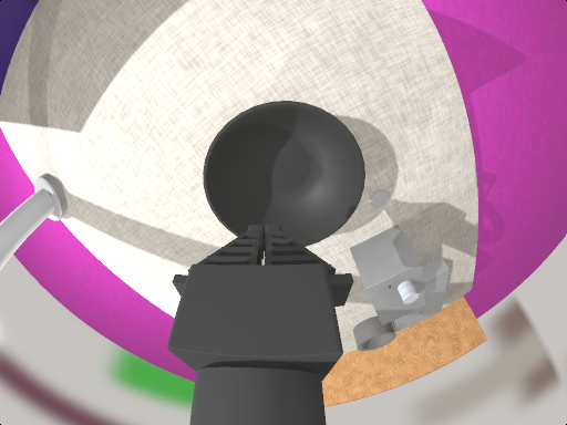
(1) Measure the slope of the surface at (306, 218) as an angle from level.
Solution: approximately 55 deg
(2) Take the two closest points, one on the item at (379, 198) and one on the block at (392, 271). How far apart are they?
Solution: approximately 4.6 centimetres
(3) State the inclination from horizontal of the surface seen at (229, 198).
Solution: approximately 59 deg
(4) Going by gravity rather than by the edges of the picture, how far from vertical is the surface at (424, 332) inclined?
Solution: approximately 0 deg
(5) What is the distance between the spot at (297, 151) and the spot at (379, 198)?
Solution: approximately 12.6 centimetres
